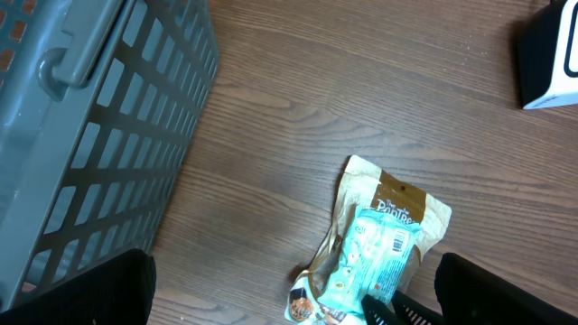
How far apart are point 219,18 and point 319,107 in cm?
18.3

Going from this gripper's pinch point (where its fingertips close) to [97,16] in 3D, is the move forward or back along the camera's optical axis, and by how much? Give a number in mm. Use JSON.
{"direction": "forward", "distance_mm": 27}

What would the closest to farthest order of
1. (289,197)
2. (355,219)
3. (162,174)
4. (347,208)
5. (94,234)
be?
(94,234) < (162,174) < (355,219) < (347,208) < (289,197)

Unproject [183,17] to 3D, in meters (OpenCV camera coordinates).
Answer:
(-0.082, -0.112, 0.225)

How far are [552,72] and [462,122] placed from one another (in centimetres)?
10.4

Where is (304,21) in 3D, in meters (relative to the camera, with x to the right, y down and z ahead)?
(0.020, -0.195, 0.401)

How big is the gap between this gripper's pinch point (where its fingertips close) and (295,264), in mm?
307

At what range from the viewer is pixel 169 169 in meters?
0.335

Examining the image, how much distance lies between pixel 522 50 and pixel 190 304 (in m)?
0.554

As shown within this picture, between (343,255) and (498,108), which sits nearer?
(343,255)

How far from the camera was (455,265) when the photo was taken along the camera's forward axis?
0.085 metres

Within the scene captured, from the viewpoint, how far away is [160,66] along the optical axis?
216mm

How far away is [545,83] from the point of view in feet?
1.143

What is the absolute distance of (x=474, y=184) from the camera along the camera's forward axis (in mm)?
392

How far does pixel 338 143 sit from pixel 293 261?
6.57 inches

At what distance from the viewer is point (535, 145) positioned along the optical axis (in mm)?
396

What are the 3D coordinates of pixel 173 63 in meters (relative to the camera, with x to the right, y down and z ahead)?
(-0.095, -0.081, 0.239)

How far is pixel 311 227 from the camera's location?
1.272 ft

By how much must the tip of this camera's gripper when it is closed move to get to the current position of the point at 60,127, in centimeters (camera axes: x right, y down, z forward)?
(-10.3, -5.0, 3.6)

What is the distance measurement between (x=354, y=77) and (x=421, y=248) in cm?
23.9

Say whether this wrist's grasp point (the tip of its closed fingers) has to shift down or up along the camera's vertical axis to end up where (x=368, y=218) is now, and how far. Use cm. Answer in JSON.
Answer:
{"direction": "down", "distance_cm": 3.0}

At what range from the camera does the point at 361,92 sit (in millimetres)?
397

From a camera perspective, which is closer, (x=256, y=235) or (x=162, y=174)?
(x=162, y=174)

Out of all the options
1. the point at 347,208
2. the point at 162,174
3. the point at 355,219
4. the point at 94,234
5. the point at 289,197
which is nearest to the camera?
the point at 94,234

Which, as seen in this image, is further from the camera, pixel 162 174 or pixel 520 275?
pixel 520 275

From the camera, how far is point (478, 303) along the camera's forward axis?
75 millimetres

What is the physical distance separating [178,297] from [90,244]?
20.7cm
